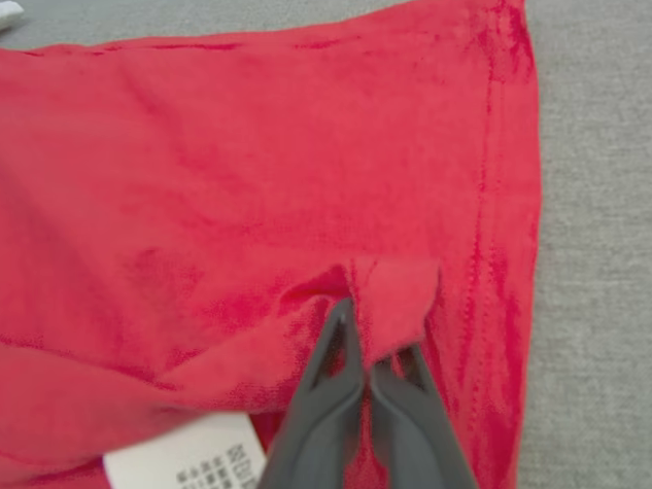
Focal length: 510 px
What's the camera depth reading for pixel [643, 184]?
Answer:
In camera coordinates, pixel [643, 184] has a depth of 0.141 m.
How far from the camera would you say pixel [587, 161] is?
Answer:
From the viewpoint of this photo, pixel [587, 161] is 0.150 m away.
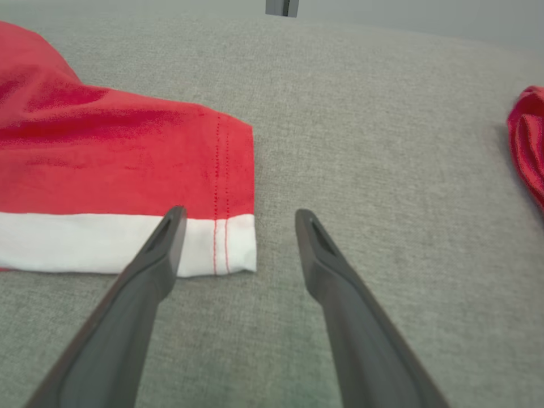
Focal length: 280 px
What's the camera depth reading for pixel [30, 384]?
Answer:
In camera coordinates, pixel [30, 384] has a depth of 0.089 m.
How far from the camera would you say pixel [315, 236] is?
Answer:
From the viewpoint of this photo, pixel [315, 236] is 0.094 m away.
